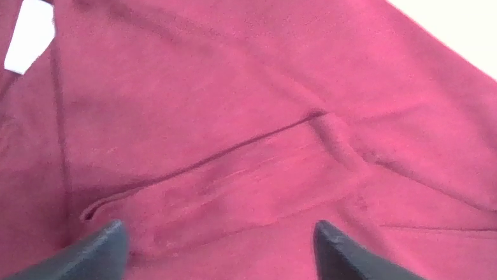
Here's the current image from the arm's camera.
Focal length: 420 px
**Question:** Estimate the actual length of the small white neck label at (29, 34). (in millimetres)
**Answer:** Approximately 36 millimetres.

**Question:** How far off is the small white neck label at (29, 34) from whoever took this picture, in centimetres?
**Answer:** Approximately 19.4 centimetres.

